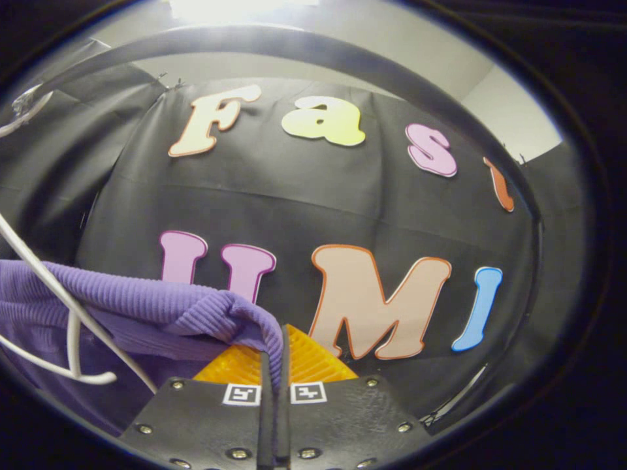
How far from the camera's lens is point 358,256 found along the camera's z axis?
15.57 inches

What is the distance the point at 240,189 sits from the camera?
0.447m

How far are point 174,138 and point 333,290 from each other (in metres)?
0.690

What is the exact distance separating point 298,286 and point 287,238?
114 millimetres

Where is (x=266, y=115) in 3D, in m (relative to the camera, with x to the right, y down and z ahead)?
(-0.124, -0.422, 0.533)

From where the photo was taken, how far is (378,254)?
430 millimetres

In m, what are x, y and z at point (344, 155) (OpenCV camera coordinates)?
(0.087, -0.232, 0.500)

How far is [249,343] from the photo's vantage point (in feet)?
0.331

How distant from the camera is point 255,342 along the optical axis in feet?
0.333

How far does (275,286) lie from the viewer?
40.6cm

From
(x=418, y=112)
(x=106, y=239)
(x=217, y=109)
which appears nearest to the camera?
(x=106, y=239)

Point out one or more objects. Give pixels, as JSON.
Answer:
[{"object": "purple garment", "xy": [149, 306]}, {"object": "white hanger", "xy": [53, 284]}]

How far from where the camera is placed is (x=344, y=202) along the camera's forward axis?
1.490 ft

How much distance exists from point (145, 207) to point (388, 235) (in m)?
0.625

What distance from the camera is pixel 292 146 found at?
0.498 metres

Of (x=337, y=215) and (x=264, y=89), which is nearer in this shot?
(x=337, y=215)

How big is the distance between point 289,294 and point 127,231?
486 millimetres

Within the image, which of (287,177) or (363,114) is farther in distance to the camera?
(363,114)
